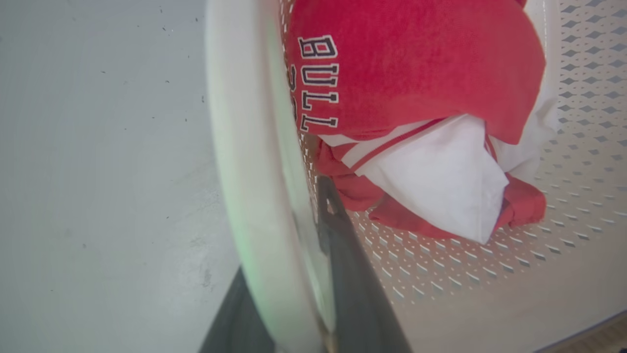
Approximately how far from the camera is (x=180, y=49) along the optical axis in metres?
0.21

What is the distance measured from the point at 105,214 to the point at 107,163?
52 millimetres

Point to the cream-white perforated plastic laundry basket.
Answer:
(563, 221)

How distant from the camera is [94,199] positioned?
23.2cm

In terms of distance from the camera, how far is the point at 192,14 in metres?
0.20

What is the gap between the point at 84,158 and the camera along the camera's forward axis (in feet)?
0.74

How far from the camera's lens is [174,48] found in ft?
0.69

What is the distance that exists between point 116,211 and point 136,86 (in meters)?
0.12

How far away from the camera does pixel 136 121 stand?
22.3 cm

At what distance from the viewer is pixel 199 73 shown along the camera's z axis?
21.7 cm

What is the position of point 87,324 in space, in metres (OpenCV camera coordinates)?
(-0.256, 0.176, 0.255)

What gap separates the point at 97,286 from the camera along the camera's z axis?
248mm

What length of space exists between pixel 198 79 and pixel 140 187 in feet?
0.40

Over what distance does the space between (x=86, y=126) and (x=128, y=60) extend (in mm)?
77

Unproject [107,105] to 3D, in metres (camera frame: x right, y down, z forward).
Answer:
(-0.194, -0.060, 0.217)
